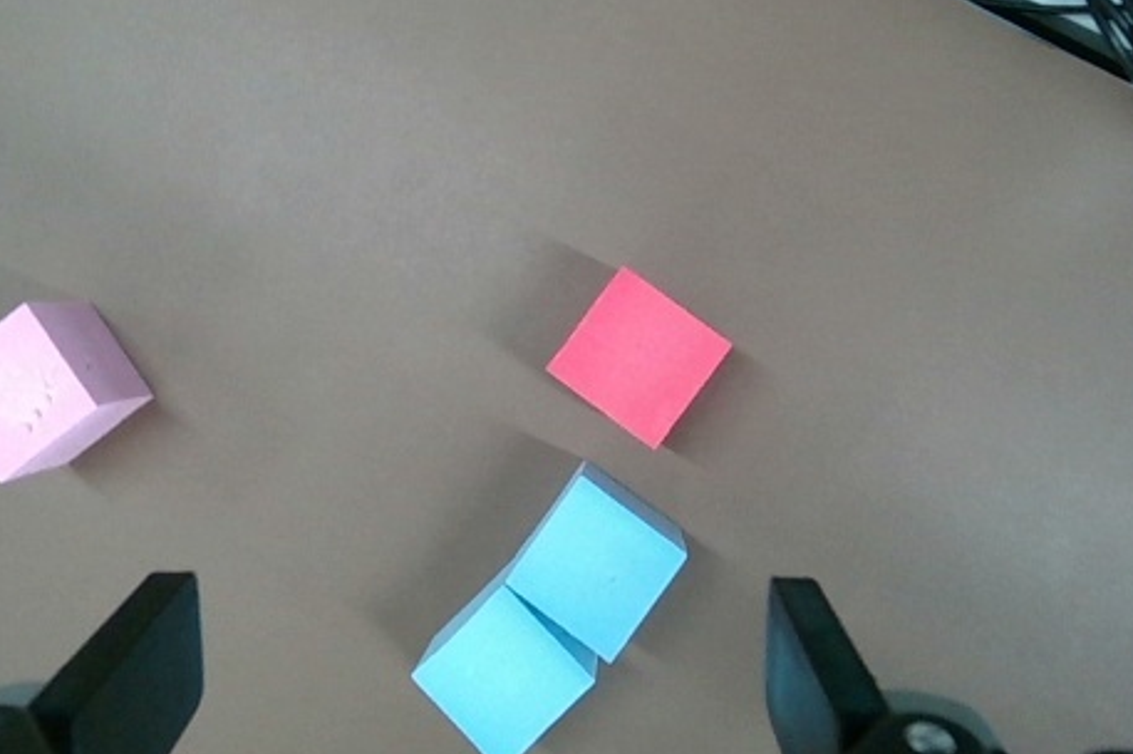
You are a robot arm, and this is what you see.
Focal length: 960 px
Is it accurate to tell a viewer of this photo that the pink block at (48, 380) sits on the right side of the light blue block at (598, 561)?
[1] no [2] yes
[1] no

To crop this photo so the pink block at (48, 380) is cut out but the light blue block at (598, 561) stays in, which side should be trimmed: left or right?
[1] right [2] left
[2] left

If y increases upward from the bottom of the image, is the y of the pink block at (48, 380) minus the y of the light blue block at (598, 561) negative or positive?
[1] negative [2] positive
[2] positive

